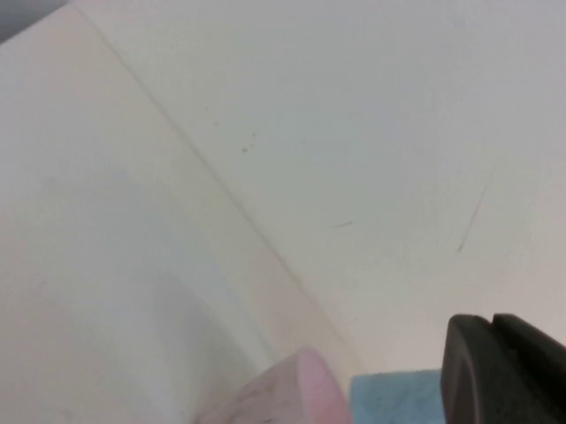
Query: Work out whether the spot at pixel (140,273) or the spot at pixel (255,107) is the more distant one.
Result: spot at pixel (255,107)
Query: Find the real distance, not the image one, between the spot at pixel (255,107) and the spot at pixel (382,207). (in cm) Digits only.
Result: 19.6
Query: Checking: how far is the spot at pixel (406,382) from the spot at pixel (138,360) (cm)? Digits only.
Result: 22.6
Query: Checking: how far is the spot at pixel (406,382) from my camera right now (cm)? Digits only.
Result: 44.9
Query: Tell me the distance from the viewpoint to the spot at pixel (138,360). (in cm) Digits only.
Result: 34.8
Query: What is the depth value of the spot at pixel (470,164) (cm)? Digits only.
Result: 61.9
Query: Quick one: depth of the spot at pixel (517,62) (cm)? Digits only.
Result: 55.9
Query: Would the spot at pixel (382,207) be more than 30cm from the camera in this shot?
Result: Yes.
